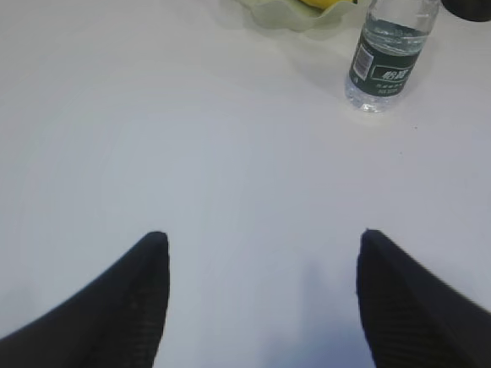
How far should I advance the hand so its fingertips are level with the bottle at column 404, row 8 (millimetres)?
273 millimetres
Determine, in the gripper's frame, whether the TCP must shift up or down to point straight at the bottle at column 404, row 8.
Up
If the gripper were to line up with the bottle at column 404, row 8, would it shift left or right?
Right
